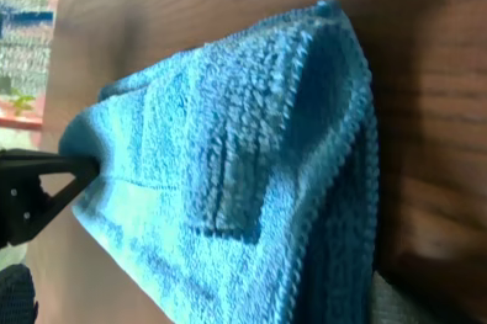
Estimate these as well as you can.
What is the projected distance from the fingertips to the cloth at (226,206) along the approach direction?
1.8 cm.
